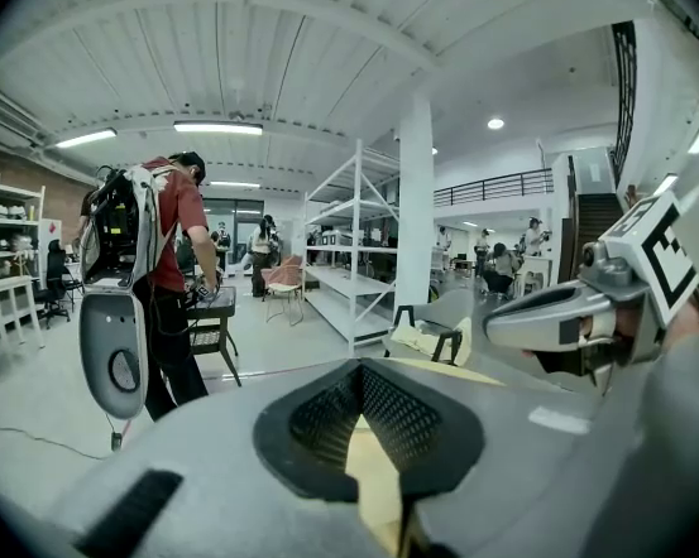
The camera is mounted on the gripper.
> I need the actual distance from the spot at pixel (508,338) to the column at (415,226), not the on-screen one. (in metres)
The estimated distance from the column at (415,226) to the spot at pixel (508,338) is 1.66 m.
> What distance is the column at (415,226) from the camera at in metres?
The column at (415,226) has a depth from the camera of 1.62 m.
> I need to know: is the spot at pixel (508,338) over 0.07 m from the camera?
yes
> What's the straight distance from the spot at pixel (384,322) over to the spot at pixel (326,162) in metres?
The distance separating the spot at pixel (384,322) and the spot at pixel (326,162) is roughly 3.48 m.
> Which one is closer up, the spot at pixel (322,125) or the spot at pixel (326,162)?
The nearer to the camera, of the spot at pixel (322,125) and the spot at pixel (326,162), is the spot at pixel (322,125).
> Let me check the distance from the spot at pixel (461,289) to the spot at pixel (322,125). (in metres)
Going straight from the spot at pixel (461,289) to the spot at pixel (322,125) covers 2.94 m.
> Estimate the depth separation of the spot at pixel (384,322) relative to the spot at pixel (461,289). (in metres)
The spot at pixel (384,322) is more remote from the camera than the spot at pixel (461,289) by 1.05 m.
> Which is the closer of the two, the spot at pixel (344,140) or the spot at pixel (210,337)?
Measured from the camera, the closer of the spot at pixel (344,140) and the spot at pixel (210,337) is the spot at pixel (210,337).
